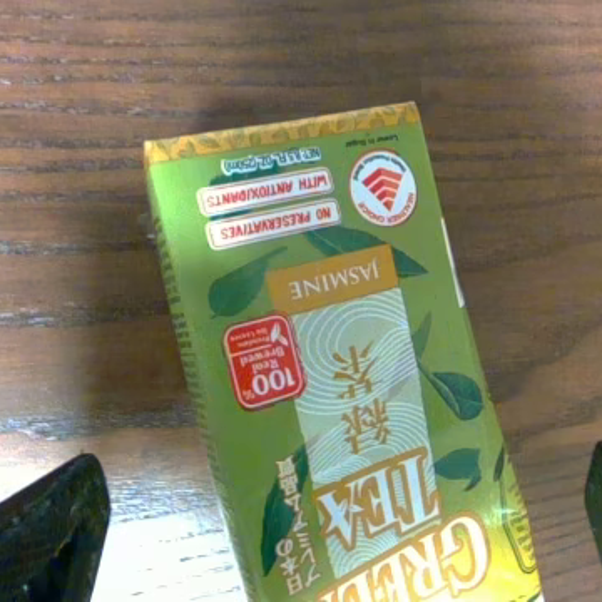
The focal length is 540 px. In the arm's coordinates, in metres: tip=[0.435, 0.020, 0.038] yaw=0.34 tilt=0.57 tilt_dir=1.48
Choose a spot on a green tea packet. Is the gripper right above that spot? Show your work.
Green tea packet: pixel (377, 512)
Spot straight below the gripper: (329, 491)
Gap right in the image ≈ 0.010 m
Gap up in the image ≈ -0.005 m
Image right, in the arm's axes = (cos(yaw), sin(yaw)) = (cos(0.34), sin(0.34)) = (0.943, 0.333)
Image up, in the arm's axes = (-sin(yaw), cos(yaw)) = (-0.333, 0.943)
Move = gap right × image right + gap up × image up = 0.010 × (0.943, 0.333) + (-0.005) × (-0.333, 0.943) = (0.011, -0.001) m
Goal = tip + move = (0.435, 0.020) + (0.011, -0.001) = (0.446, 0.019) m
Distance to move = √(0.011² + (-0.001)²) = 0.011 m
Lined up (within 0.02 m)? 0.011 < 0.02, so yes
